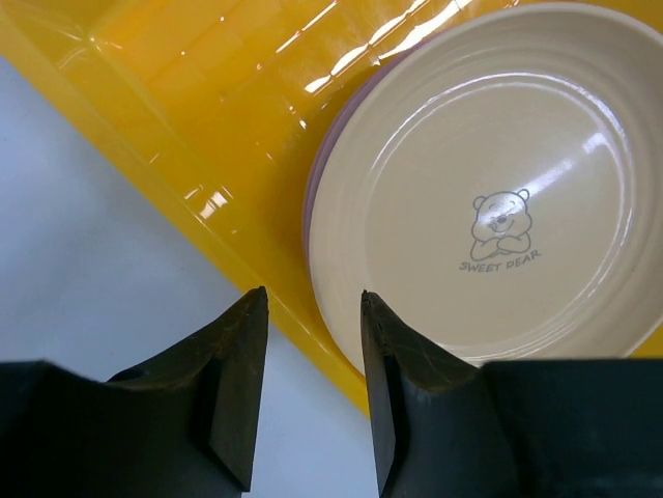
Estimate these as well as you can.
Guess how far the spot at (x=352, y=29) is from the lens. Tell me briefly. About 20.8 centimetres from the camera.
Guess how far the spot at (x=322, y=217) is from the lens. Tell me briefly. About 16.5 centimetres from the camera.
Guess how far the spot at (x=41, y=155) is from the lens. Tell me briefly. About 20.5 centimetres from the camera.
